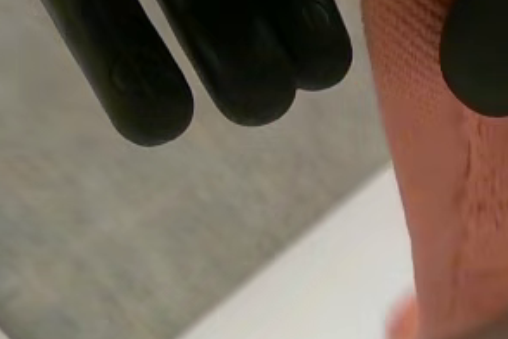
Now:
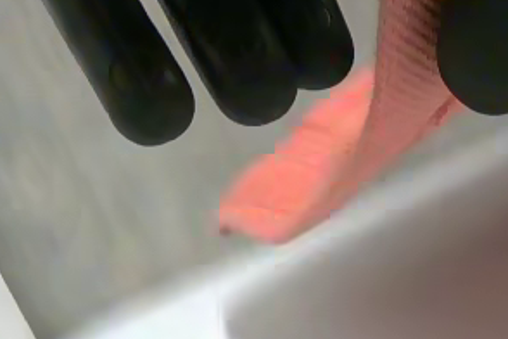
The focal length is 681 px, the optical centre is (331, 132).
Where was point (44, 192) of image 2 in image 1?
[52, 284]
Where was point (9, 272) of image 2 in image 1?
out of view
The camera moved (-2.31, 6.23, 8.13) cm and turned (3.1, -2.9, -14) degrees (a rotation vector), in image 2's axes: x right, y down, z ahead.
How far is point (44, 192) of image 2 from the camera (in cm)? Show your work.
In image 1: (52, 284)
Lens distortion: small
With the camera's turn undone = (52, 284) rotated by (-3.1, 2.9, 14) degrees = (56, 252)
Parallax in y = 252 − 192 = 60 px
Pixels from centre = 252 − 132 = 120 px
Depth = (focal length × move down − pixels from centre × move ahead) ÷ parallax = (681 × 6.23 − 120 × 8.13) ÷ 60 = (4242.63 − 975.6) ÷ 60 = 3267.03 ÷ 60 = 54.5 cm
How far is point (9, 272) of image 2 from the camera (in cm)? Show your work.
In image 1: out of view, so can't triangulate
Depth ≈ 55.4 cm
